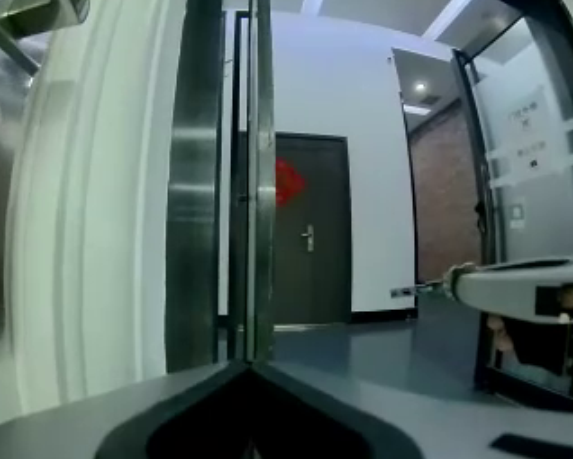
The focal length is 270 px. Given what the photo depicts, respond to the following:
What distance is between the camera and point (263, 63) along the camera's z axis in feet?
1.760

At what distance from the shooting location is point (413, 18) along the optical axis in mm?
3527

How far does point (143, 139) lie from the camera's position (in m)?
0.230

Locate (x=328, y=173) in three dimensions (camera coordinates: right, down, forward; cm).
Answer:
(53.2, -69.0, 335.1)

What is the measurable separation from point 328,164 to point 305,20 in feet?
7.937

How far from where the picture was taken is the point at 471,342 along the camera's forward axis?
2179 mm

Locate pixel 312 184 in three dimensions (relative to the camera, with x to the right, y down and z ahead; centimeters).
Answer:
(32.2, -54.5, 328.9)

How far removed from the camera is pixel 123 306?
7.89 inches

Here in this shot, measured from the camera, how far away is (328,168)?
336.0 centimetres

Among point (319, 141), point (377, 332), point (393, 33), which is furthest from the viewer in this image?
point (393, 33)

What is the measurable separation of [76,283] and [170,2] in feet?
1.151

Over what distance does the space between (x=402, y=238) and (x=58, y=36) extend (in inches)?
147.49

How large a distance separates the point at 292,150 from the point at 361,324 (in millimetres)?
2235

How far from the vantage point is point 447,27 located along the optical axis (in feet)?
11.788

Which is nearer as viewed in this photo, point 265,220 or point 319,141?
point 265,220

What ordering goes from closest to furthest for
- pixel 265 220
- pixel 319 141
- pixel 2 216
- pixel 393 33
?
pixel 2 216 → pixel 265 220 → pixel 319 141 → pixel 393 33

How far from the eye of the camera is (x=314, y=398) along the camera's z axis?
7.6 cm

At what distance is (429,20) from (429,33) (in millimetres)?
324

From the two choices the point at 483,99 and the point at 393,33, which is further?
the point at 393,33

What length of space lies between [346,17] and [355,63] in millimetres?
873

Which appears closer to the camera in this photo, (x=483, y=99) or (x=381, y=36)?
(x=483, y=99)

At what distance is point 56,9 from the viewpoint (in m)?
0.087

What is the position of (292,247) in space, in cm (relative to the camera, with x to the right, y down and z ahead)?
(7.4, 20.9, 314.2)
